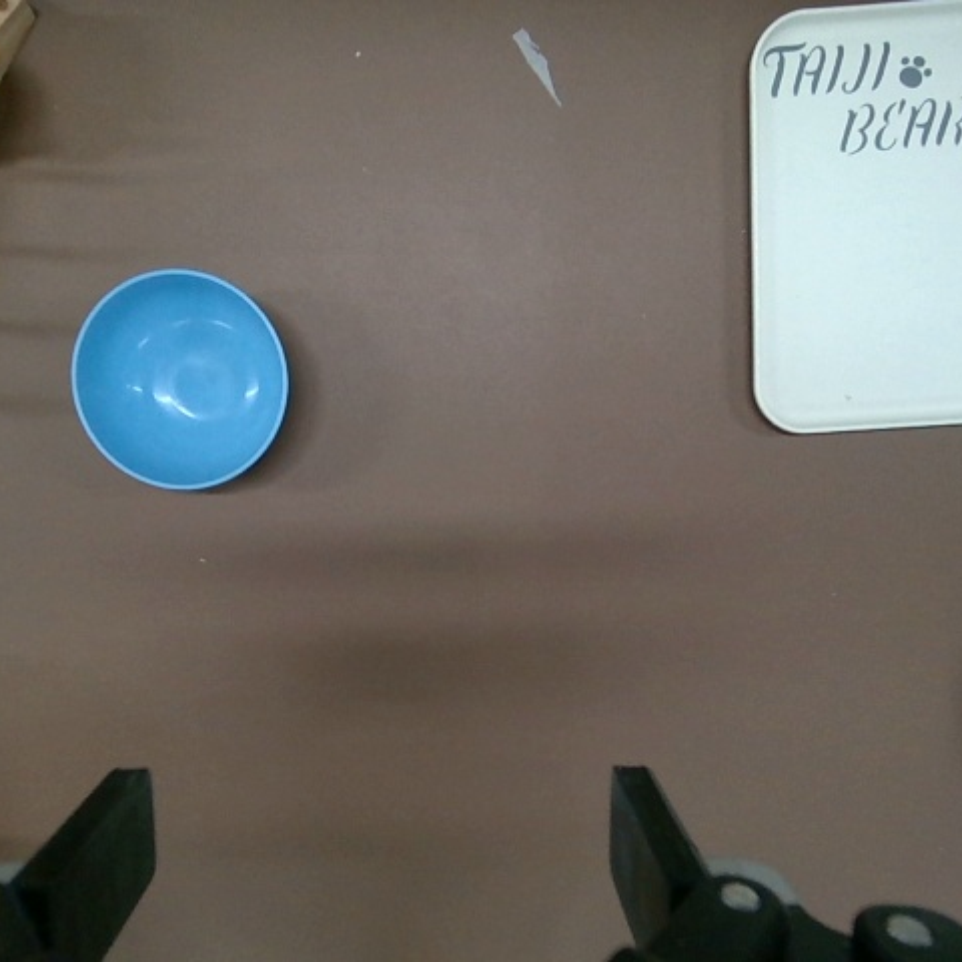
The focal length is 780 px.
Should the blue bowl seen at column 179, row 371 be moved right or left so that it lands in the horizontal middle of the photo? Right
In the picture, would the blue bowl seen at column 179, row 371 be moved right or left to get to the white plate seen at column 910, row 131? Right
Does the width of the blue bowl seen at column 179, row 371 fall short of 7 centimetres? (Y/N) N
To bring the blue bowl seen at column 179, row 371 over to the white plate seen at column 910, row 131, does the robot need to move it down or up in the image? Up
